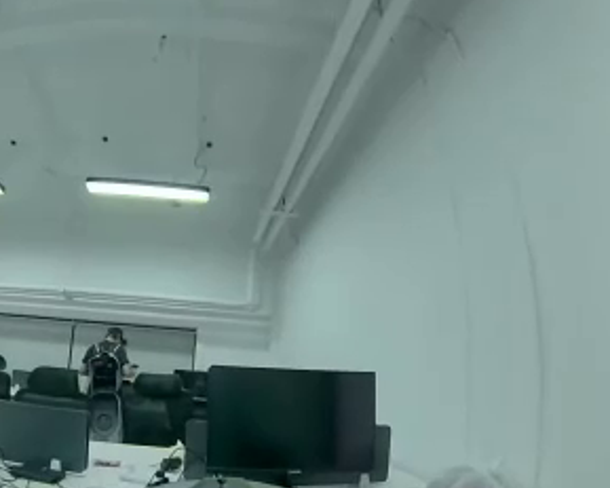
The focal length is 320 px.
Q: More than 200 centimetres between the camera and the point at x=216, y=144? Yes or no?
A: yes
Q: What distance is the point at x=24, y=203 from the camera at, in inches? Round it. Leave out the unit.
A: 138
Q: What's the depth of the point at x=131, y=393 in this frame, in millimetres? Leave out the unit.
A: 1895
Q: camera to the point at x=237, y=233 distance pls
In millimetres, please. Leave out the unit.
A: 4327
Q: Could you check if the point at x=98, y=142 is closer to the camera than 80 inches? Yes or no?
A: no
